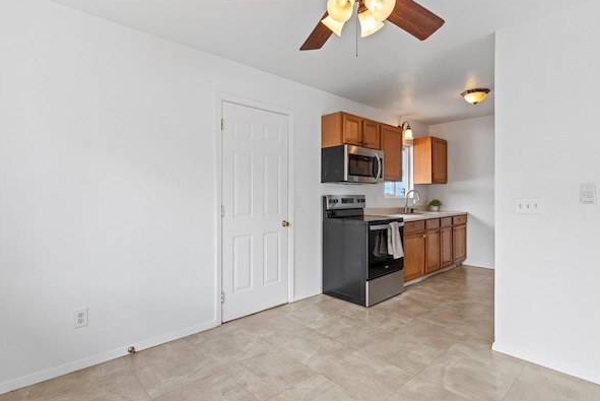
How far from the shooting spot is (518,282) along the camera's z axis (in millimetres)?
2403

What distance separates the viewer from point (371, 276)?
3462 mm

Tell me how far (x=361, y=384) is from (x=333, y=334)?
28.7 inches

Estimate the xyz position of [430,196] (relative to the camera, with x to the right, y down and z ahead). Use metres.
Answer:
(2.34, -0.08, 5.87)

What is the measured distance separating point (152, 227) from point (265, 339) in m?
1.28

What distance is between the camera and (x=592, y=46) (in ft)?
6.87

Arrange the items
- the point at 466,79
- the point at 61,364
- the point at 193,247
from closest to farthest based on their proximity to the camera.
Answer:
1. the point at 61,364
2. the point at 193,247
3. the point at 466,79

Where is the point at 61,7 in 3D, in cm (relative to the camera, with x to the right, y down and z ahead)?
(-158, -128, 210)

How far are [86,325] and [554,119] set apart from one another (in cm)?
349

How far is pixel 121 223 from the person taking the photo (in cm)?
237

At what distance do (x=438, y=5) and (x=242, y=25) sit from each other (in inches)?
52.7

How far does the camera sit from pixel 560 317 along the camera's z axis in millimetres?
2230

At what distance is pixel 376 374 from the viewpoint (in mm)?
2168

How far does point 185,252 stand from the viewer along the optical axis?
272 centimetres

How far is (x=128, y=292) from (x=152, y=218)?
22.5 inches

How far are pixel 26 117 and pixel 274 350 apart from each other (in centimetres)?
230

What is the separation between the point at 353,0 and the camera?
1441 mm

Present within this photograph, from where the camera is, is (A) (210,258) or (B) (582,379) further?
(A) (210,258)

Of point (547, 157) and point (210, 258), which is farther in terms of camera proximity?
point (210, 258)

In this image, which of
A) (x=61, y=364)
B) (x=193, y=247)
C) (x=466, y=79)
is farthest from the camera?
(x=466, y=79)

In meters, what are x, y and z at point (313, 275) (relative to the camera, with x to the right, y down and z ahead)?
(0.15, 0.87, 3.80)

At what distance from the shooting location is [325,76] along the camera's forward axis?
337cm

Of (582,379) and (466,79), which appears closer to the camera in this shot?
(582,379)
